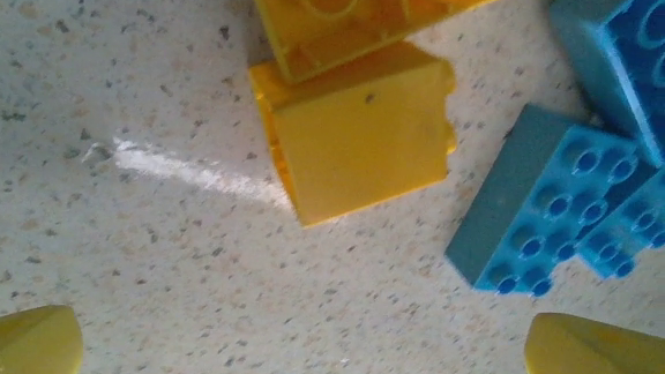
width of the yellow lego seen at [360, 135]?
approx. 3.3 cm

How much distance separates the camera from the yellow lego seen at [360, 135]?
approx. 9.8 cm

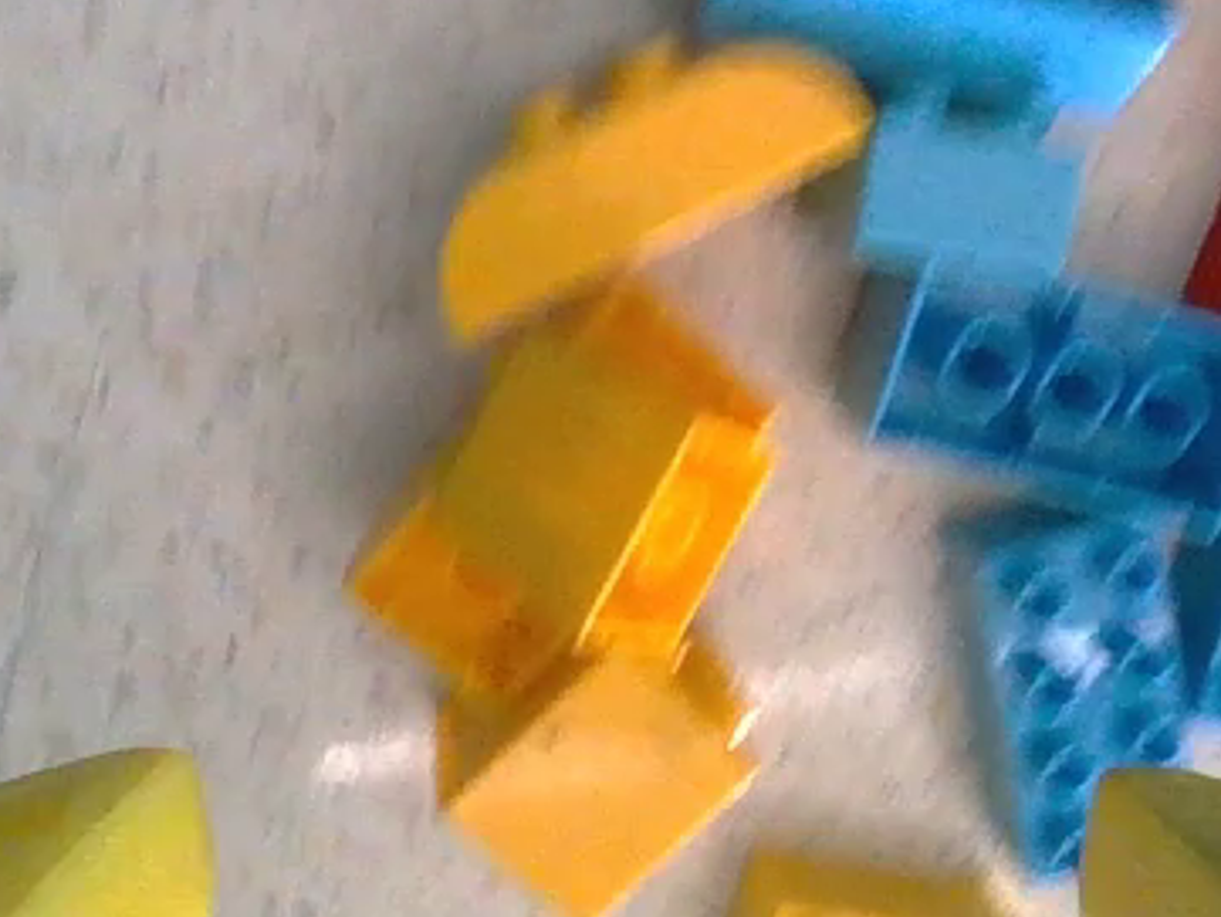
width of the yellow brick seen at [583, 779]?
approx. 3.8 cm

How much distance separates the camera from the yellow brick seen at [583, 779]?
approx. 19.6 cm

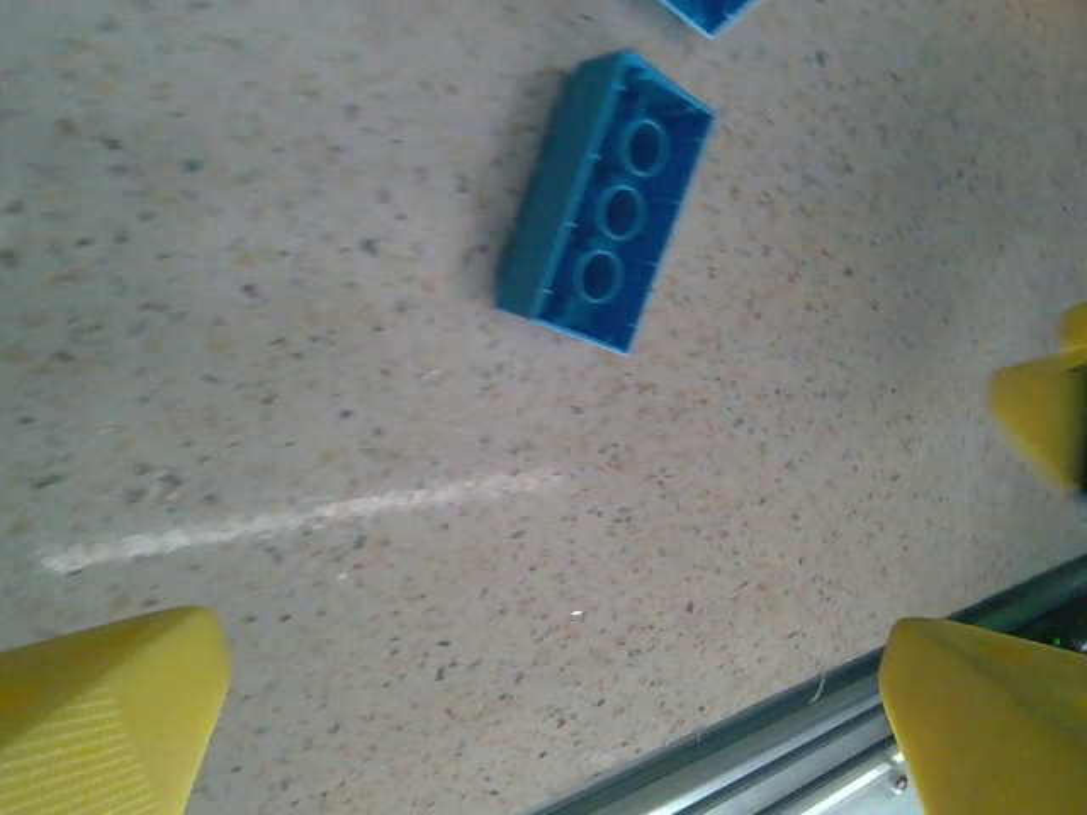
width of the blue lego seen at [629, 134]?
approx. 3.6 cm

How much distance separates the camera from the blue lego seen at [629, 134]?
approx. 15.3 cm

